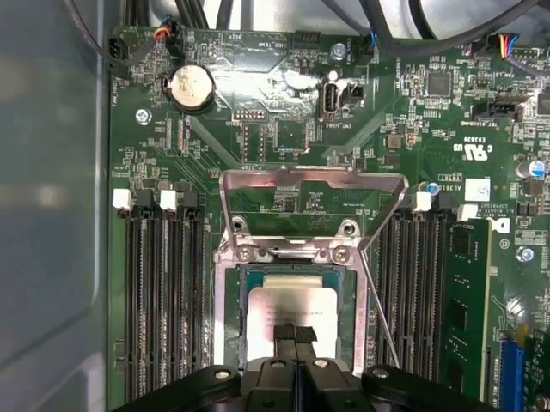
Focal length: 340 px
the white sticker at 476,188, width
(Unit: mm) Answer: 13 millimetres
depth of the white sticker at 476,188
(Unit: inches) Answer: 7 inches
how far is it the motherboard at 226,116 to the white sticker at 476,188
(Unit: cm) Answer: 13 centimetres
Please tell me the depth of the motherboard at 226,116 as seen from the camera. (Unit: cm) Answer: 17 centimetres
